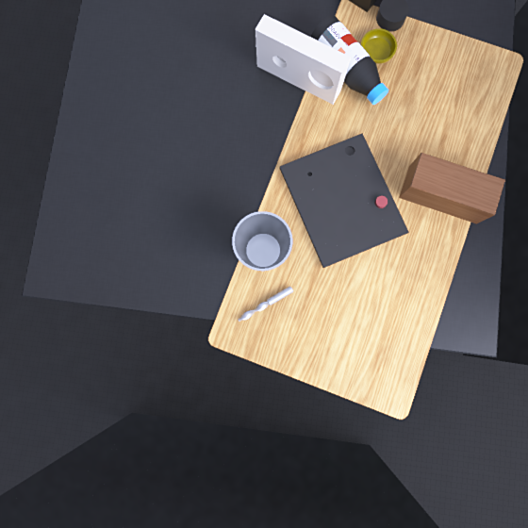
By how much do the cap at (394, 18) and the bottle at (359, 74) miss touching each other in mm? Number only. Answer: 62
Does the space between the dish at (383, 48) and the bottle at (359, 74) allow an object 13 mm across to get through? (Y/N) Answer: N
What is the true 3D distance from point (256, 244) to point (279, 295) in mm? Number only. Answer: 83
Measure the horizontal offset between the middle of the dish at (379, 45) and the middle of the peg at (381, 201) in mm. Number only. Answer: 250
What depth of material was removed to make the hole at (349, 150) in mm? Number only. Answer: 5
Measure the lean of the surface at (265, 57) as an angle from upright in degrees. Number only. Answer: 0
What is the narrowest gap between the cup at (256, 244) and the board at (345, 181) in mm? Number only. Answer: 42
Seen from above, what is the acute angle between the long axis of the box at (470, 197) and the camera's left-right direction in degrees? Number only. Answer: 20
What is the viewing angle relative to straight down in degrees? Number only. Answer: 8
